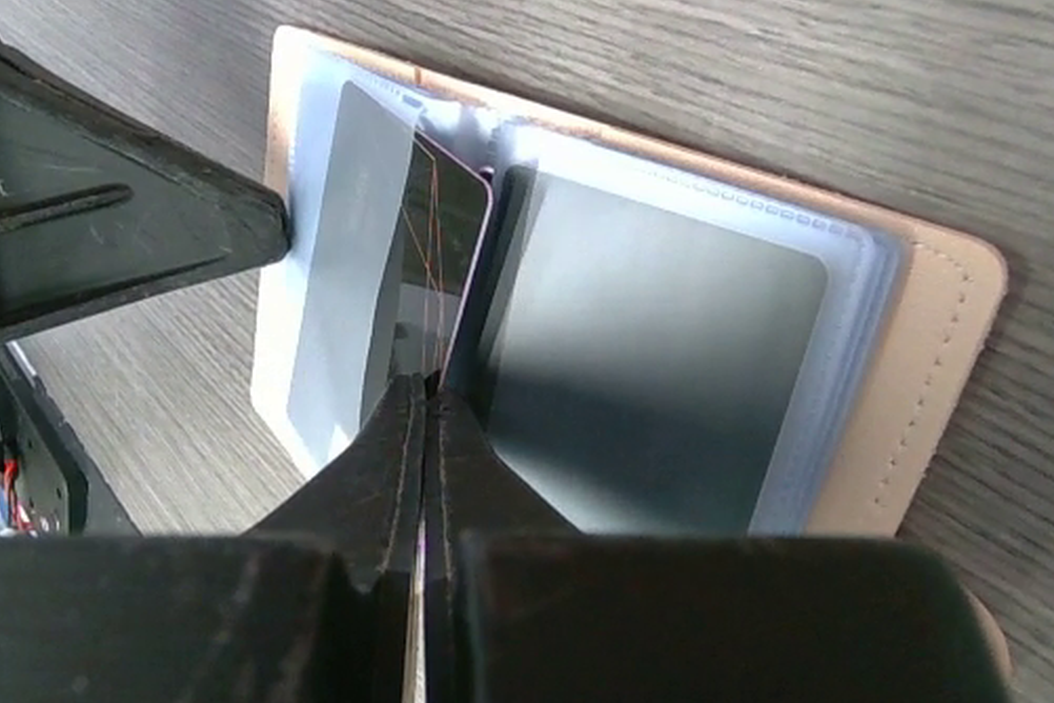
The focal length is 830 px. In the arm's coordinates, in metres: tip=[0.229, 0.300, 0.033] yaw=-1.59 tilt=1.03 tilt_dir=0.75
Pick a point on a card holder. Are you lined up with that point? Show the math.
Card holder: at (935, 323)
Where the gripper would land if lowered straight down: (475, 387)
Error right in the image ~ 0.076 m
Error up in the image ~ 0.025 m
Image right, in the arm's axes = (cos(yaw), sin(yaw)) = (cos(-1.59), sin(-1.59)) = (-0.019, -1.000)
Image up, in the arm's axes = (-sin(yaw), cos(yaw)) = (1.000, -0.019)
Move = error right * image right + error up * image up = 0.076 * (-0.019, -1.000) + 0.025 * (1.000, -0.019) = (0.024, -0.076) m
Goal = tip + move = (0.229, 0.300) + (0.024, -0.076) = (0.253, 0.224) m
Distance to move = sqrt(0.024**2 + (-0.076)**2) = 0.080 m
Lined up (within 0.02 m)? 0.080 >= 0.02, so no
